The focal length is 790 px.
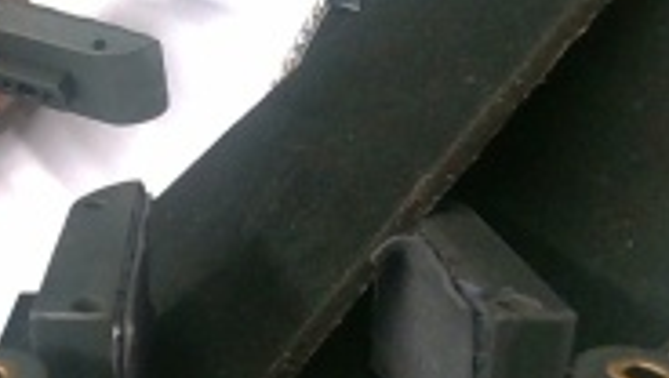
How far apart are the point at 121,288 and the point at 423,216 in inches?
1.42

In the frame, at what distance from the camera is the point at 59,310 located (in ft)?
0.221

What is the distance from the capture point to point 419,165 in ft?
0.309

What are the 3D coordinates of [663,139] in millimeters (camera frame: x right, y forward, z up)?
(37, 99, 6)

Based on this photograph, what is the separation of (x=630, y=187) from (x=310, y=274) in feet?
0.126

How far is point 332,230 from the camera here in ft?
0.313

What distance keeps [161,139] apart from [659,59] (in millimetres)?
142

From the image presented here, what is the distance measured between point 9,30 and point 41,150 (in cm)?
9.6

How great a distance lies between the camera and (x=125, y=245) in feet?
0.267

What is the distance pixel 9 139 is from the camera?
267 millimetres

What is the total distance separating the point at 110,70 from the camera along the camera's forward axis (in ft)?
0.517

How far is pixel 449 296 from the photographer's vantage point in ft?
0.255

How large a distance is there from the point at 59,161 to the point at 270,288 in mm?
165

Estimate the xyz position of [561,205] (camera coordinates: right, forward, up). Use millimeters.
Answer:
(27, 103, -2)

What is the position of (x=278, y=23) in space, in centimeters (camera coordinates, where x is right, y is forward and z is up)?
(-1.6, 21.7, 4.5)

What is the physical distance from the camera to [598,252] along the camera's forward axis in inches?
3.85

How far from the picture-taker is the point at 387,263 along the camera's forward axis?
3.65 inches
